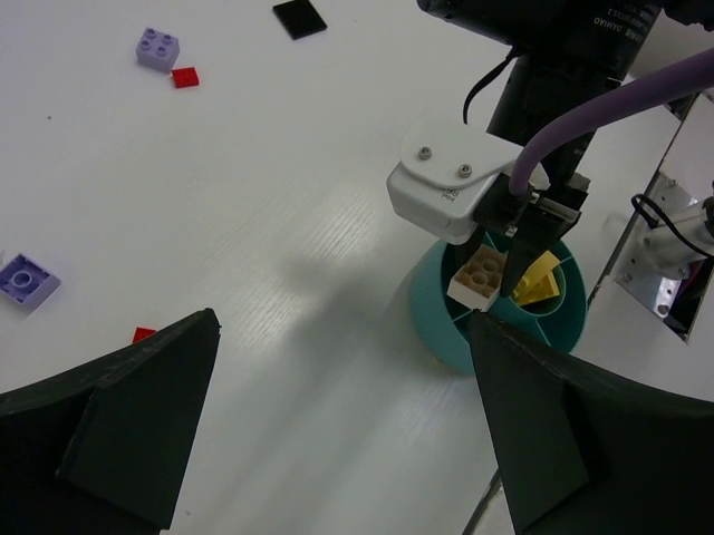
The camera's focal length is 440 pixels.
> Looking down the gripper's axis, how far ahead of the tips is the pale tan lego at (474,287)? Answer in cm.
11.4 centimeters more.
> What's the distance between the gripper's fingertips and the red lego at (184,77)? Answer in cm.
Around 40.8 centimeters to the red lego at (184,77).
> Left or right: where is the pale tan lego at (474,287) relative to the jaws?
Right, I think.
